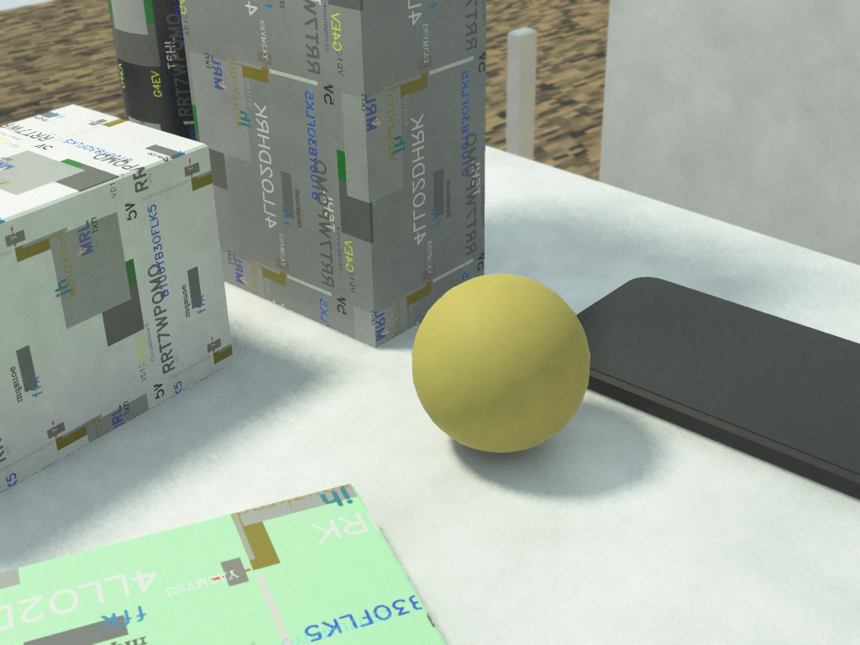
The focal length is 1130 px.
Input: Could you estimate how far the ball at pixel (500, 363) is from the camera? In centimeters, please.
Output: 31.9 cm
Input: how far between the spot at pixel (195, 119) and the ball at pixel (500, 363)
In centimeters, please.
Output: 17.8 cm
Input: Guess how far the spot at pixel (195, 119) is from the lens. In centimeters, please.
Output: 42.9 cm
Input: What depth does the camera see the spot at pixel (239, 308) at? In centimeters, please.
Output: 43.7 cm
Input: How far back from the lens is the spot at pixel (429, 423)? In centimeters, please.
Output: 36.6 cm
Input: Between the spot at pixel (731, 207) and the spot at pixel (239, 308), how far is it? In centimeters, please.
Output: 52.1 cm
